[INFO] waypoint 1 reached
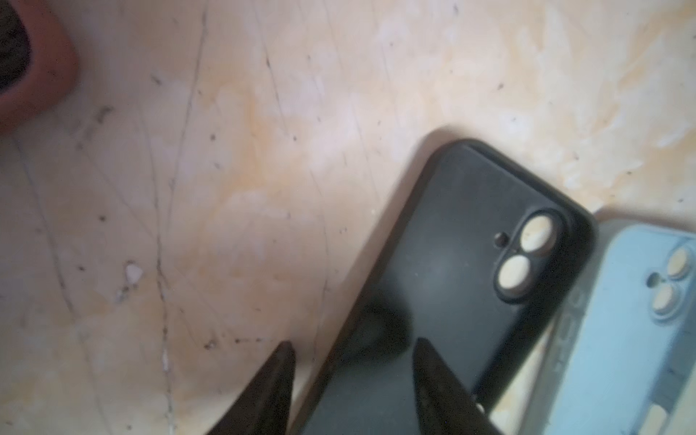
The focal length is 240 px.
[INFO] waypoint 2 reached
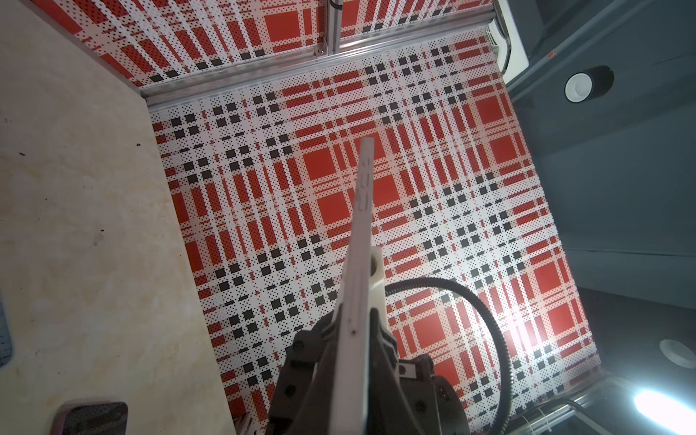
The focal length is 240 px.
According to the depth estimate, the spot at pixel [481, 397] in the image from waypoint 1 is 11.2 cm from the camera.
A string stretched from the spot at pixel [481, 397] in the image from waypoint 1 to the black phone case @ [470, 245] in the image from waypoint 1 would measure 7.0 cm.
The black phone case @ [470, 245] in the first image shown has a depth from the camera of 9.7 cm.
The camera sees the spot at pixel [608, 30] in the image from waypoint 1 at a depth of 9.3 cm.
